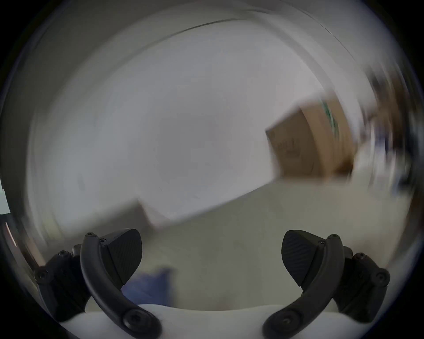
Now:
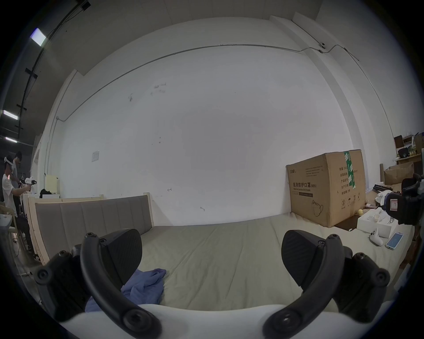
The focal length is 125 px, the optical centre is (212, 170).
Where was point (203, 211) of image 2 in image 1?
[195, 196]
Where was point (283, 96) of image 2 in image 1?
[246, 64]
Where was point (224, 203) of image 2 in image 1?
[214, 183]
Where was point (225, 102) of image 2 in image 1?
[187, 83]
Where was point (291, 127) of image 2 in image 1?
[261, 91]
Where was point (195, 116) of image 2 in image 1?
[160, 105]
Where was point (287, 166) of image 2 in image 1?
[266, 131]
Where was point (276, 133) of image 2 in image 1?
[247, 100]
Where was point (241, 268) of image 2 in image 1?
[246, 244]
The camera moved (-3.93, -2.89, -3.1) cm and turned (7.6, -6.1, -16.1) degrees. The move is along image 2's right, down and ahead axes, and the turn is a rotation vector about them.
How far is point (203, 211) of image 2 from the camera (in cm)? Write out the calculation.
Match in image 1: (195, 196)
Lens distortion: small
Without the rotation = (195, 196) rotated by (-7.6, 6.1, 16.1) degrees = (199, 209)
Parallax in x = 199 - 203 = -4 px, too small to triangulate
Depth by eye ≈ 122.2 cm
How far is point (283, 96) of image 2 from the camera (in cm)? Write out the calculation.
Match in image 1: (246, 64)
Lens distortion: too large to triangulate
Depth by eye ≈ 126.8 cm
